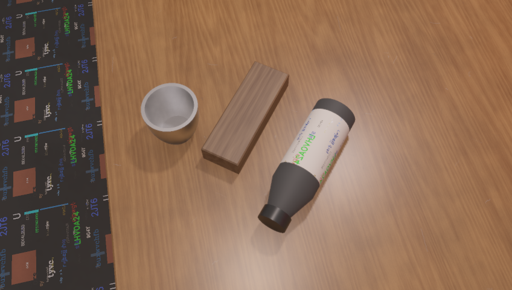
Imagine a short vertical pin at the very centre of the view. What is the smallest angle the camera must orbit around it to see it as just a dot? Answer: ~27 deg.
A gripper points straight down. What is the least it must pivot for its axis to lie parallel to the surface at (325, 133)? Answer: ~78 deg.
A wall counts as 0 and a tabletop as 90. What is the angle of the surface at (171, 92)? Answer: ~4 deg.
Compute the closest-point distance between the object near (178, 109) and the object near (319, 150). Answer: ~96 mm.
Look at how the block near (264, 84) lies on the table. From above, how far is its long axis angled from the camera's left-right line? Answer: ~64 deg.
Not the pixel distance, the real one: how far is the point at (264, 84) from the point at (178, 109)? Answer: ~100 mm.
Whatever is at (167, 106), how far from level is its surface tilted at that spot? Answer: ~75 deg.
